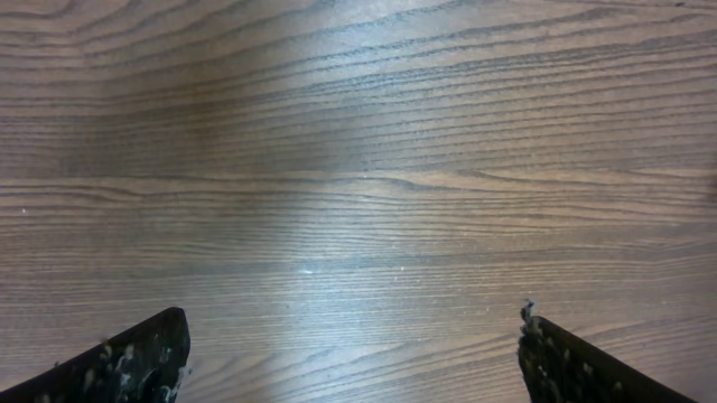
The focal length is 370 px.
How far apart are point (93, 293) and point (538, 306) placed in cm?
38.0

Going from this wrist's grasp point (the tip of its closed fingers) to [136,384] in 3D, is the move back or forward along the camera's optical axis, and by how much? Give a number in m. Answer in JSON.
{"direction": "back", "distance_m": 0.018}

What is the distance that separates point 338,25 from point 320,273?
185 mm

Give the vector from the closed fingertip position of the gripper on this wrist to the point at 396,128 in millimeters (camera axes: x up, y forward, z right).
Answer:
(87, 169, 27)

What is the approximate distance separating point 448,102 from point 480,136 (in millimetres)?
37

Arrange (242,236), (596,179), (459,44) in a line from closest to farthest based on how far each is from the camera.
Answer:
(459,44), (242,236), (596,179)

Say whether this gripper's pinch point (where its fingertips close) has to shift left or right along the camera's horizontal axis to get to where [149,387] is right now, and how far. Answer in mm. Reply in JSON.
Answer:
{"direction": "left", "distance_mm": 47}

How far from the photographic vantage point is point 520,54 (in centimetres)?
25.9

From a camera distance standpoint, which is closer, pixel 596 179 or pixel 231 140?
pixel 231 140

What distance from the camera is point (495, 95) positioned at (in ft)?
0.876

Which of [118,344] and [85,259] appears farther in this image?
[85,259]

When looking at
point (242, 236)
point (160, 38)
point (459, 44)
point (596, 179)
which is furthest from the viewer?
point (596, 179)

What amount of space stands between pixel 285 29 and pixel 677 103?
0.313 meters

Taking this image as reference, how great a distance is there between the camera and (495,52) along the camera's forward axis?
25.6cm

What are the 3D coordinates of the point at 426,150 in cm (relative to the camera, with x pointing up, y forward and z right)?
(3.9, 27.4, 5.0)

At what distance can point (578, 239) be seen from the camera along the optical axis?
32.5 centimetres

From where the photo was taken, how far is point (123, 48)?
0.725ft

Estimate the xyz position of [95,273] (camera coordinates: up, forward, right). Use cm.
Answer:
(-5.3, 26.7, -19.6)

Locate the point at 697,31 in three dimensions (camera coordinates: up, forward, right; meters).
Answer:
(0.129, 0.274, 0.255)

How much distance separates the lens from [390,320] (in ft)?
1.066

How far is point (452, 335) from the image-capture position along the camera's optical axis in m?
0.343

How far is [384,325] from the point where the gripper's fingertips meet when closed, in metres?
0.244

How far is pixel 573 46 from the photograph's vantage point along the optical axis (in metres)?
0.263

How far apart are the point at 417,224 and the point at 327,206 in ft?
0.244

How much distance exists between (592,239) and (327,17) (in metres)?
0.292

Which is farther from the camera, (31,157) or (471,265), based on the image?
(471,265)

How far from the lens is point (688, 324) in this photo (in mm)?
388
